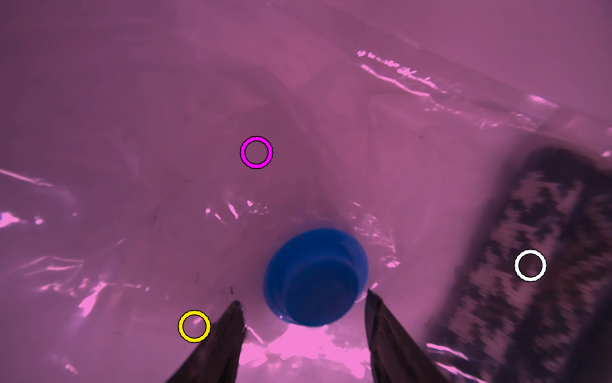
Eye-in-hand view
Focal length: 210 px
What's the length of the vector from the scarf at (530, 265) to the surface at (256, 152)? Roughly 14.9 cm
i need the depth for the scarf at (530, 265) Roughly 10.9 cm
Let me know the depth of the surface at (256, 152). Roughly 11.0 cm
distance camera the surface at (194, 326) Roughly 10.7 cm
